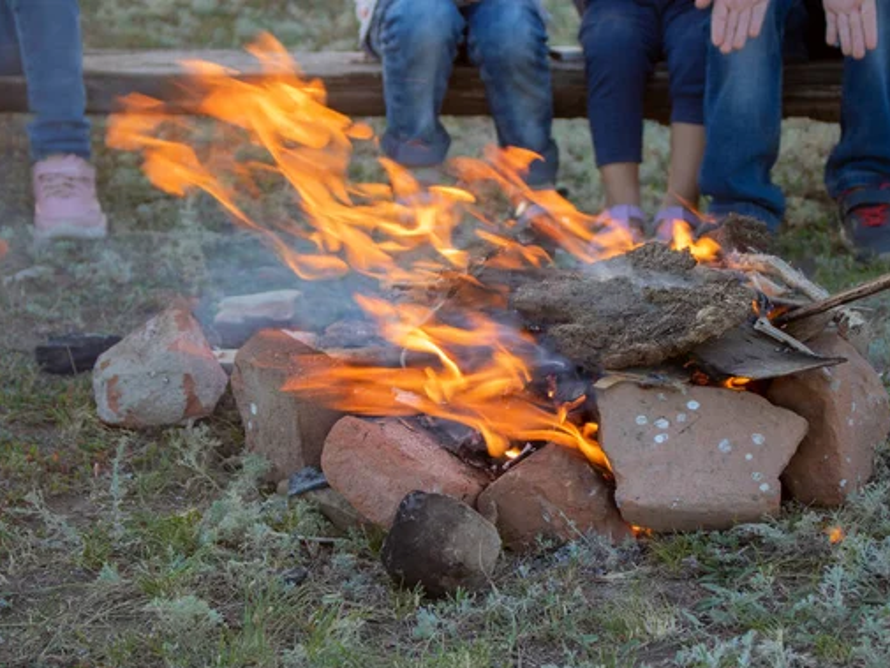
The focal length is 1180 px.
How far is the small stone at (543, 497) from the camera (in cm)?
288.3
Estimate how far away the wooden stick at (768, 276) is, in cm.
333.1
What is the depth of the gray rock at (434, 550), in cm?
261.7
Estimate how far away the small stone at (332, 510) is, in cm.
299.2
